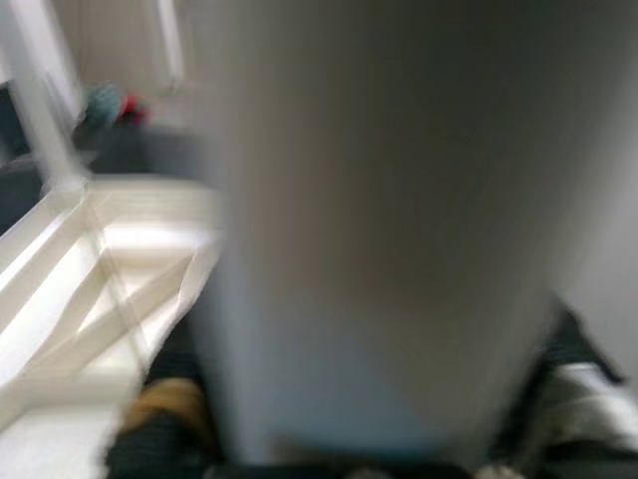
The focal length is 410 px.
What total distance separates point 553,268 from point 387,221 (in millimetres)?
26

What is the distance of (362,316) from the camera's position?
6.1cm

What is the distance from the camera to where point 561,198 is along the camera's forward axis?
5.1 cm

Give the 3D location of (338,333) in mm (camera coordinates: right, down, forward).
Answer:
(3, 15, 63)

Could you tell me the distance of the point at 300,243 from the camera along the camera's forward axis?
0.056m

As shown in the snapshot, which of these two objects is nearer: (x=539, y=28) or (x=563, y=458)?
(x=539, y=28)

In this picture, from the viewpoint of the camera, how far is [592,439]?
0.203 ft

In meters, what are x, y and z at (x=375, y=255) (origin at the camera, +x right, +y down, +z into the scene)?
(0.008, 0.003, 0.056)

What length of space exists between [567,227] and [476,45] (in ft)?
0.091

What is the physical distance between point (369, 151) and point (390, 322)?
27mm

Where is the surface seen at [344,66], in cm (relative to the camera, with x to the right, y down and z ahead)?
(0.3, -1.9, 4.5)

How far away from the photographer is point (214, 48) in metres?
0.047

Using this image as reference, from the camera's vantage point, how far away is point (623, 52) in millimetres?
43

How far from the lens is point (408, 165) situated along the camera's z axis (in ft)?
0.162

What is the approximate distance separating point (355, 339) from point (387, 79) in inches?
1.52

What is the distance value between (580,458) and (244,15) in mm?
77

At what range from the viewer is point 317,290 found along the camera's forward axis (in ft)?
0.196

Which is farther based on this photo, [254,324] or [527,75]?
[254,324]

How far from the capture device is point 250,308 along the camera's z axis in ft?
0.207
